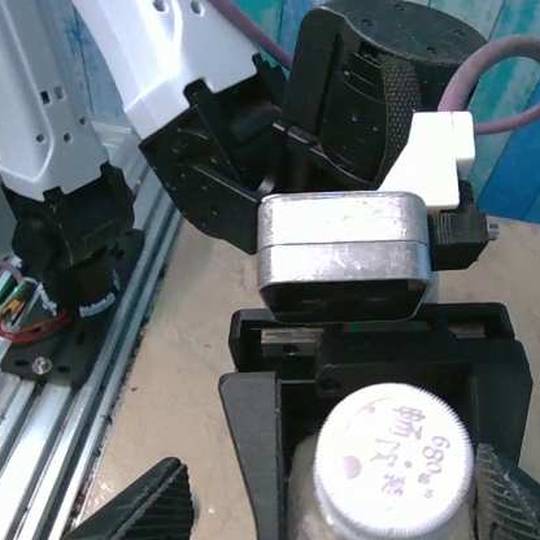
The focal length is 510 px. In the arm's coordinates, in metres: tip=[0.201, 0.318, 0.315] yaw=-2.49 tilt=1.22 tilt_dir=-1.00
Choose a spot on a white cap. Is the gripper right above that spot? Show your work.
White cap: pixel (395, 471)
Where the gripper would land: (331, 481)
Gap right in the picture ~ 0.011 m
Gap up in the picture ~ 0.001 m
Picture right, in the arm's axes = (cos(yaw), sin(yaw)) = (cos(-2.49), sin(-2.49)) = (-0.795, -0.606)
Picture up, in the arm's axes = (-sin(yaw), cos(yaw)) = (0.606, -0.795)
Move = gap right * picture right + gap up * picture up = 0.011 * (-0.795, -0.606) + 0.001 * (0.606, -0.795) = (-0.008, -0.007) m
Goal = tip + move = (0.201, 0.318) + (-0.008, -0.007) = (0.193, 0.311) m
Distance to move = sqrt((-0.008)**2 + (-0.007)**2) = 0.011 m
Lined up (within 0.02 m)? 0.011 < 0.02, so yes
